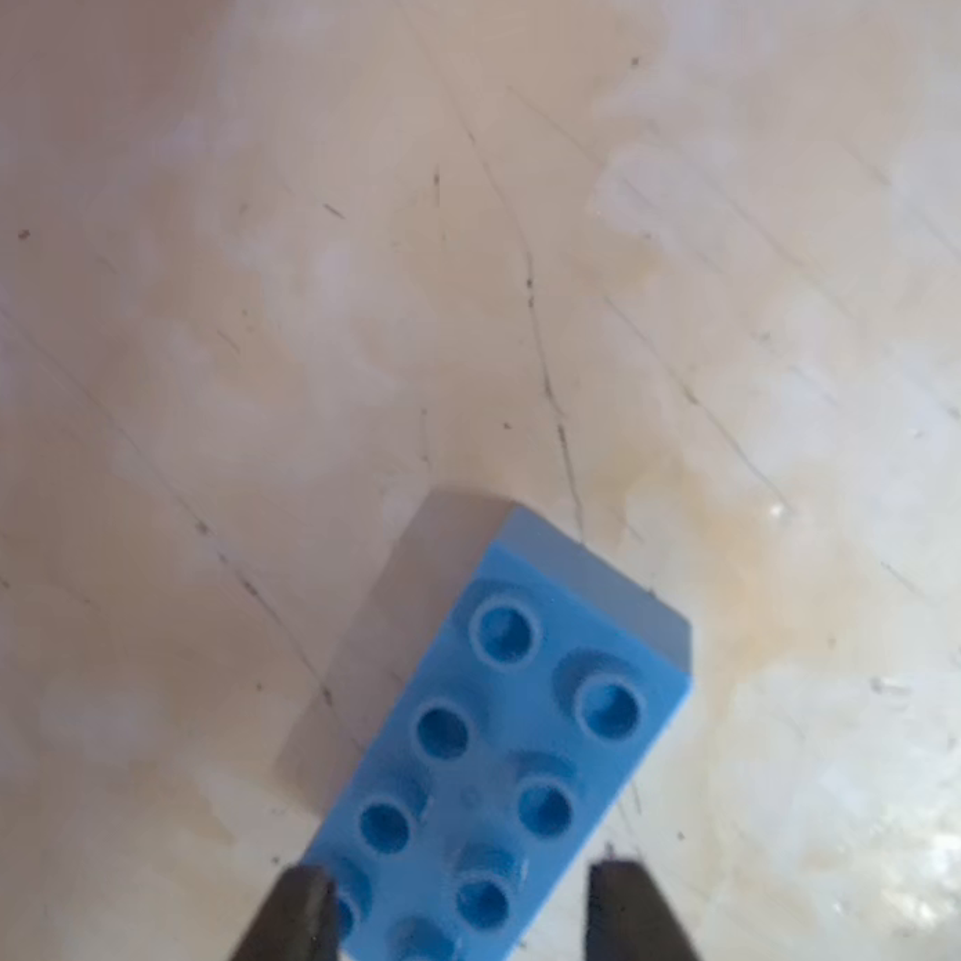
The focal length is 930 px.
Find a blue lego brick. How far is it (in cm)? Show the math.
Pixel: (535, 710)
Endpoints: (393, 710), (587, 843)
Span in pixels = sqrt((587 - 393)^2 + (843 - 710)^2) = 235 px
Real span ≈ 3.0 cm
Distance from the camera = focal length * real span / span in pixels = 930 * 3.0 / 235 = 11.9 cm
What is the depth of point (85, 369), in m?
0.157
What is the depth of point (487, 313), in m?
0.140
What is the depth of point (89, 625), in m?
0.163
